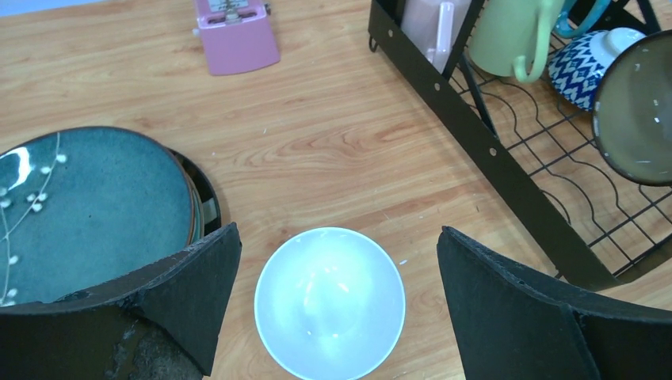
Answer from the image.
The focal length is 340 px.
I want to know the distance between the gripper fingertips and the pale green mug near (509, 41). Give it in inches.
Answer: 14.1 inches
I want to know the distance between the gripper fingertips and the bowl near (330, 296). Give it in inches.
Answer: 6.9 inches
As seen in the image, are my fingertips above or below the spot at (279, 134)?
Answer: below
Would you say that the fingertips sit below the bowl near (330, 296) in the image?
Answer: no
